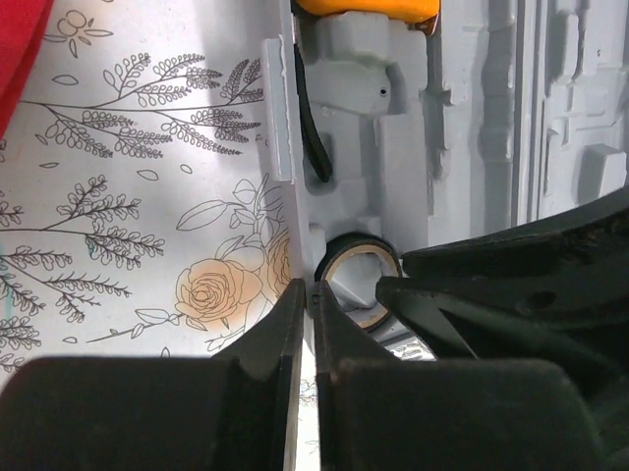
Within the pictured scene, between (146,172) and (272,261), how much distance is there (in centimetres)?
5.9

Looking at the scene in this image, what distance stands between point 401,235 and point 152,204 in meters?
0.10

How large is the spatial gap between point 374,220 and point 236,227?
0.06 meters

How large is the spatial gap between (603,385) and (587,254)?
38mm

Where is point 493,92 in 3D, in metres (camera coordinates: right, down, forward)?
(0.085, -0.071, 0.182)

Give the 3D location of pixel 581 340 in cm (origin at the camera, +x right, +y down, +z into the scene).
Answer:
(5.9, 2.2, 8.5)

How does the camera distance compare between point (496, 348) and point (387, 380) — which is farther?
point (496, 348)

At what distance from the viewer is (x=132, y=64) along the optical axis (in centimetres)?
12.5

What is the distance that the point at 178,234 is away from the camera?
0.14m

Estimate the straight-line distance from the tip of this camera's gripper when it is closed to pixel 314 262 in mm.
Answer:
11

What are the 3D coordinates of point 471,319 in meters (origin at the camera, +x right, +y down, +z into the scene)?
(0.047, 0.024, 0.117)

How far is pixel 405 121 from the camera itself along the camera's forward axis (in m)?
0.16

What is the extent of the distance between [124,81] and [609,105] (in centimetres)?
25.0

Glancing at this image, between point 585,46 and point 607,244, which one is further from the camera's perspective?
point 585,46

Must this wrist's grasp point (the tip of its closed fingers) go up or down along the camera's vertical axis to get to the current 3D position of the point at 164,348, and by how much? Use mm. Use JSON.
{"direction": "down", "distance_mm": 23}

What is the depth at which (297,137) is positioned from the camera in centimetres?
13.3

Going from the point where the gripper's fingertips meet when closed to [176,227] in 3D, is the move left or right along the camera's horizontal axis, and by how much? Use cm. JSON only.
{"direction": "left", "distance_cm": 4.8}

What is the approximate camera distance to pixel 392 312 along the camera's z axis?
155 mm

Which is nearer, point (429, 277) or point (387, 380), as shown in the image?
point (387, 380)

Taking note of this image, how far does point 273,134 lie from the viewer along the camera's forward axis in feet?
0.42

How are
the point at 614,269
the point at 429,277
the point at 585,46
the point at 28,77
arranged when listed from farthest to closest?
the point at 585,46, the point at 429,277, the point at 28,77, the point at 614,269

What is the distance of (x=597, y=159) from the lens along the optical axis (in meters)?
0.21

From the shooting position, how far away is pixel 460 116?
0.18 meters

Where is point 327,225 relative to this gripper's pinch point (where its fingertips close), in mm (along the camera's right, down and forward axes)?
(8, -25, 9)

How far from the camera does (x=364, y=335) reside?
9.2 centimetres

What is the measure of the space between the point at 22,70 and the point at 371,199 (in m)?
0.12

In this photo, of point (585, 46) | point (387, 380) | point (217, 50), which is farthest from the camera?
point (585, 46)
